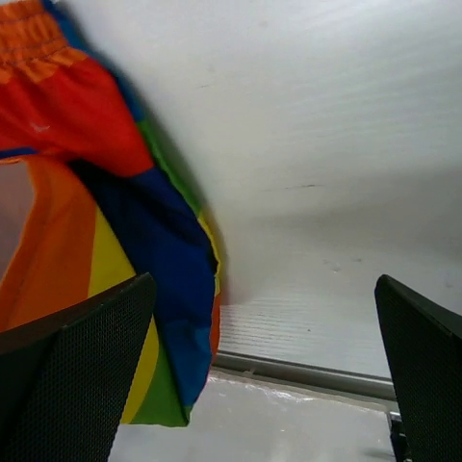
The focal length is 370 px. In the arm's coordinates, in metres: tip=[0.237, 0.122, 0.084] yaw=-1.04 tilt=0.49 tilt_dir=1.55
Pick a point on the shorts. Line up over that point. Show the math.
Shorts: at (68, 192)
Spot straight below the gripper: (327, 195)
Gap right in the picture ≈ -0.123 m
Gap up in the picture ≈ 0.004 m
Picture right, in the arm's axes = (cos(yaw), sin(yaw)) = (cos(-1.04), sin(-1.04)) = (0.506, -0.862)
Picture up, in the arm's axes = (-sin(yaw), cos(yaw)) = (0.862, 0.506)
Move = gap right × picture right + gap up × picture up = -0.123 × (0.506, -0.862) + 0.004 × (0.862, 0.506) = (-0.059, 0.108) m
New position = tip + move = (0.237, 0.122) + (-0.059, 0.108) = (0.178, 0.230) m
Length of the move = √((-0.059)² + 0.108²) = 0.123 m
Lined up already (within 0.02 m)? 0.123 ≥ 0.02, so no
